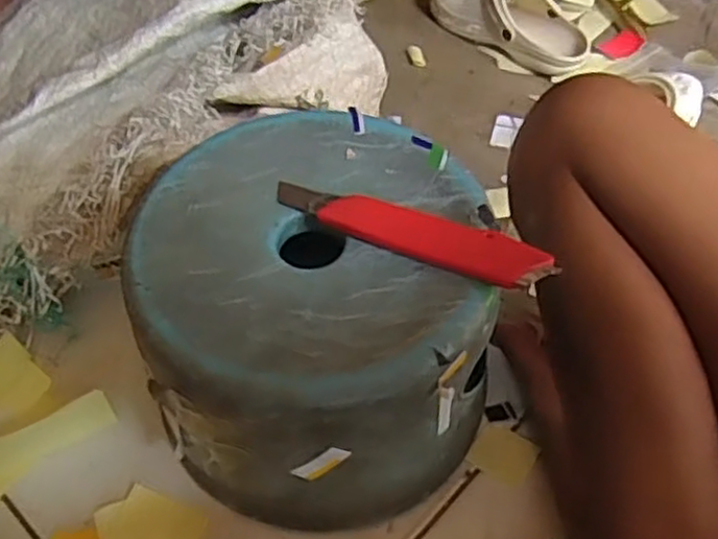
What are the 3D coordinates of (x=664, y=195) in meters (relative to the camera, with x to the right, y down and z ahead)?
(0.205, -0.049, 0.505)

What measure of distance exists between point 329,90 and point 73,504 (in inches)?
17.24

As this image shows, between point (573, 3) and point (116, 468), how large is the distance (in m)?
0.923

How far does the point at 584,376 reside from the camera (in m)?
0.504

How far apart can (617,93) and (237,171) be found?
0.907 feet

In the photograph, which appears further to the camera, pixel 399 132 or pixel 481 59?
pixel 481 59

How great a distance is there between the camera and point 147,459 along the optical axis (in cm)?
53.2

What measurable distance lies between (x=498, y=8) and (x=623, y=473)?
72.5 cm

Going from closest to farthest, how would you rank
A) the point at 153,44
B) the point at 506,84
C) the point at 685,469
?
the point at 685,469 → the point at 153,44 → the point at 506,84

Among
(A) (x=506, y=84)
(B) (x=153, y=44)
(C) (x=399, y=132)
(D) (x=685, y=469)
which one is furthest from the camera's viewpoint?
(A) (x=506, y=84)

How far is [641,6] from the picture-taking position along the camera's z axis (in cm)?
108.7

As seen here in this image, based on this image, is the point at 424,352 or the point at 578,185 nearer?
the point at 424,352

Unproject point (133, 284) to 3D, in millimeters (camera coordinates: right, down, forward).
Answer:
(-131, 9, 422)

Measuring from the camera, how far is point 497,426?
0.543 m

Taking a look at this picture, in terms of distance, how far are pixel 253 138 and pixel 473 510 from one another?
294 millimetres

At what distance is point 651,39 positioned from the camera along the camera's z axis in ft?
3.387

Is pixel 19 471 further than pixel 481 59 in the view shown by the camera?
No

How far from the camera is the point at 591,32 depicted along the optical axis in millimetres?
1083

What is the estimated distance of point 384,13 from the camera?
1063 millimetres

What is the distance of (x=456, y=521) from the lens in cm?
50.1

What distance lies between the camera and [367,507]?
0.475 metres

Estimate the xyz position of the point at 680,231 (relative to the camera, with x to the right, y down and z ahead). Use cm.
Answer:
(21.3, -2.5, 49.8)

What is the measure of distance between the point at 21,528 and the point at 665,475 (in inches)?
16.75
